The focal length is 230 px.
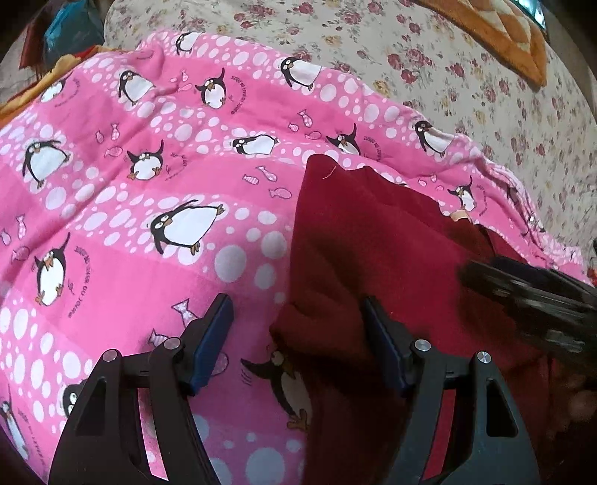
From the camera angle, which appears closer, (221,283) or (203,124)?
(221,283)

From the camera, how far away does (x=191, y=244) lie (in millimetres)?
127

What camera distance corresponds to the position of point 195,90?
0.744 feet

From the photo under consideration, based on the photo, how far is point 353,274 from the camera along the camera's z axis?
0.402 feet

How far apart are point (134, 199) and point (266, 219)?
117 millimetres

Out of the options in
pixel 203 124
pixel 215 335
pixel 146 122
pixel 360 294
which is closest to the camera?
pixel 215 335

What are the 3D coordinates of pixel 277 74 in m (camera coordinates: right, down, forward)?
(-0.022, -0.208, 0.223)

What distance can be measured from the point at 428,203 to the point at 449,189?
0.279 feet

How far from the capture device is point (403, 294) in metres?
0.123

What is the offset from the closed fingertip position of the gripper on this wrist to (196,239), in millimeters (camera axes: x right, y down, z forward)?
(-60, -38, 0)

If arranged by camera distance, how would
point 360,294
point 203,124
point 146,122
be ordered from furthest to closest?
point 203,124, point 146,122, point 360,294

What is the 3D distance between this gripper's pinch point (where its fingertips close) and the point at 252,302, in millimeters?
27

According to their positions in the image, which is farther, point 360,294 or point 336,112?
point 336,112

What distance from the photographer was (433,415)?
4.1cm

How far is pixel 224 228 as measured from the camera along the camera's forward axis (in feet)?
0.461

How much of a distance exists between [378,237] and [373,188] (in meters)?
0.078

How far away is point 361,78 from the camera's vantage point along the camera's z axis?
9.43 inches

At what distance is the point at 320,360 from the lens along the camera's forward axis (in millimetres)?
94

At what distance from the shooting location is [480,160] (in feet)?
0.725

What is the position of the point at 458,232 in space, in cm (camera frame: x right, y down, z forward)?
(17.7, -1.3, 20.5)

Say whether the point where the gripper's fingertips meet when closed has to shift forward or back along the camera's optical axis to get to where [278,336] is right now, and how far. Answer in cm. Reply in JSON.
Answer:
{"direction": "back", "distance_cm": 2.6}

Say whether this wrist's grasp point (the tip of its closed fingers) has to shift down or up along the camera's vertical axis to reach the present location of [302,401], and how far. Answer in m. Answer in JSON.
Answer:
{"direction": "down", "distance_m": 0.039}

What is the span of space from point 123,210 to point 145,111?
0.127 m

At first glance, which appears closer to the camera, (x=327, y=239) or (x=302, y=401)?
(x=302, y=401)

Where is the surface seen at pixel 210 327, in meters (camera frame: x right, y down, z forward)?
(-0.035, 0.034, 0.085)

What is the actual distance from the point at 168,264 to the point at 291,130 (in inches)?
8.60

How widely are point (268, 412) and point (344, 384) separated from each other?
0.037 metres
